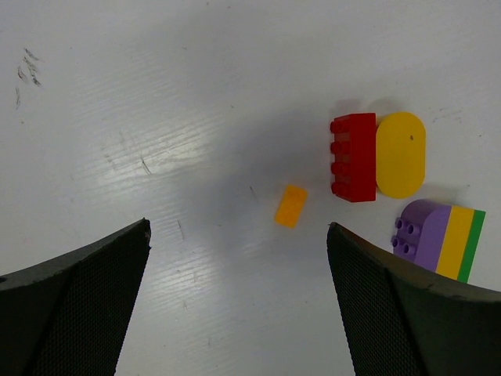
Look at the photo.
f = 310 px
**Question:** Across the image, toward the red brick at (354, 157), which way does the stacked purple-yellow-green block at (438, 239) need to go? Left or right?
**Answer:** left

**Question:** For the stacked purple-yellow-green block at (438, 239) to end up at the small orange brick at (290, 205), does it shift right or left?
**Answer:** left

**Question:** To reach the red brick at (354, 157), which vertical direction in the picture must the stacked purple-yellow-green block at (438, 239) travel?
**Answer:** up

